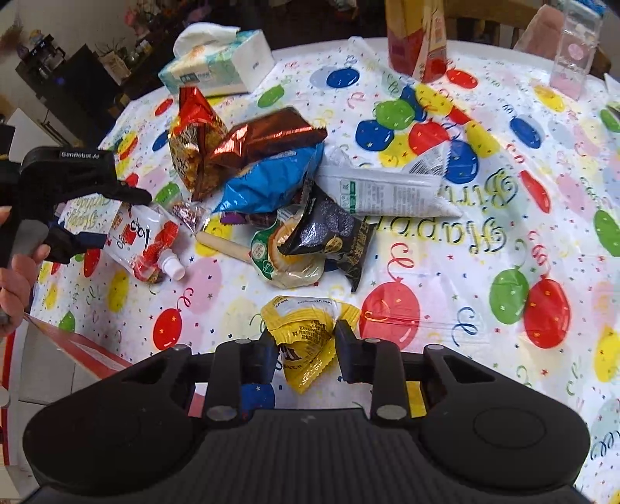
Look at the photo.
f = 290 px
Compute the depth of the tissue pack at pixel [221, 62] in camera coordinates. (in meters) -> Maybe 0.302 meters.
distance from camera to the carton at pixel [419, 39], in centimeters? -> It's 22.6 centimeters away.
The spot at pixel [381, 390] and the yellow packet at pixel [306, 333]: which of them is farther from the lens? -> The yellow packet at pixel [306, 333].
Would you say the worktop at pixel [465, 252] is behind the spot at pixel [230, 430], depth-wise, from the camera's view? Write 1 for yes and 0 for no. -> 1
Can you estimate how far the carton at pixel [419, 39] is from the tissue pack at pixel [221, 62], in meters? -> The distance is about 0.244 meters.
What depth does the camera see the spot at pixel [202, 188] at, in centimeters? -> About 27.5 centimeters from the camera.
